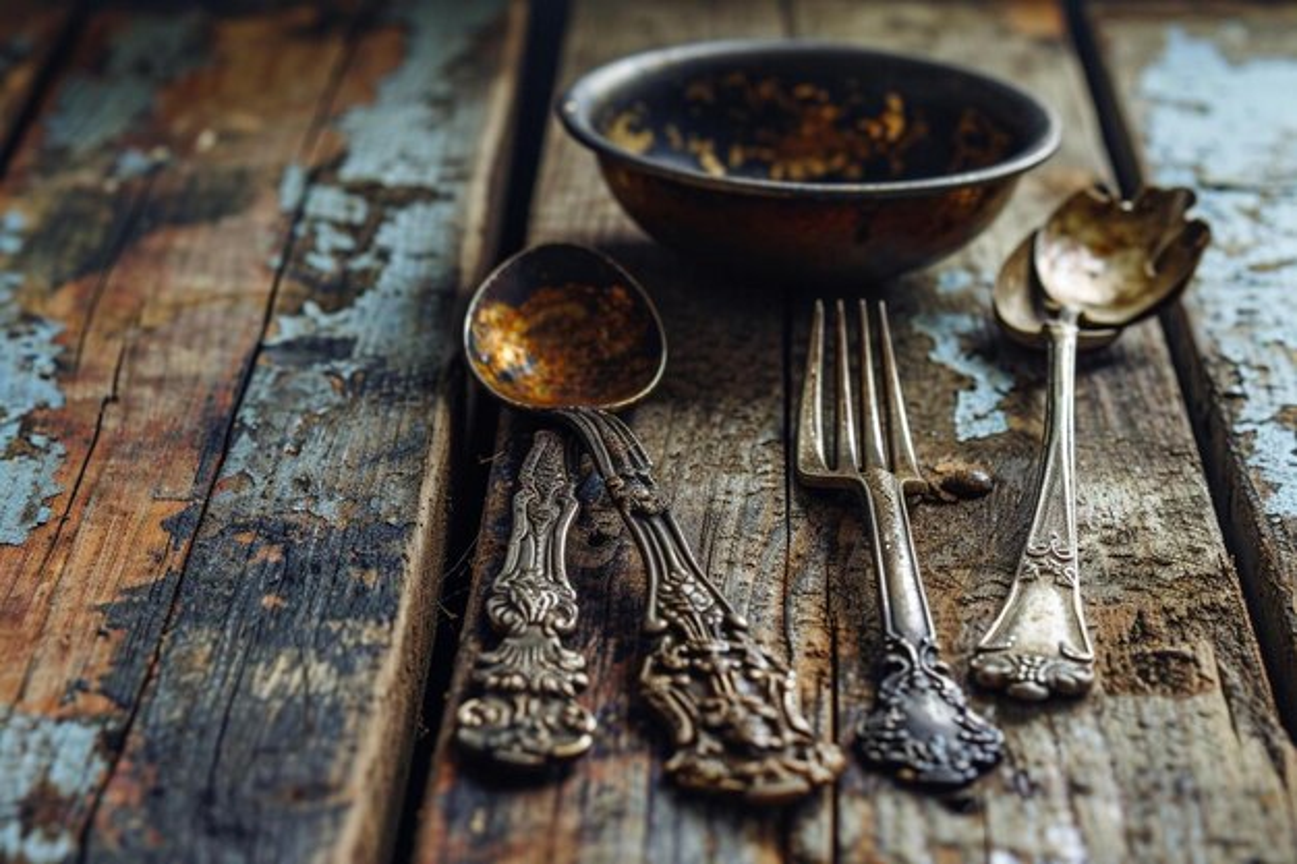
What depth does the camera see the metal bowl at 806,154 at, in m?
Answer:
Around 0.614 m.
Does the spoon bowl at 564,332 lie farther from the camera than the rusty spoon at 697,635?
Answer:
yes
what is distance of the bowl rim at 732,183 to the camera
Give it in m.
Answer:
Somewhere near 0.525 m.
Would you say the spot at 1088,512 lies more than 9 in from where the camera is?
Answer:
yes
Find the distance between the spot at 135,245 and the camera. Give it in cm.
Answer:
59.8 cm.
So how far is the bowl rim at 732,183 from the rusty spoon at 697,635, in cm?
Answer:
12.2 cm
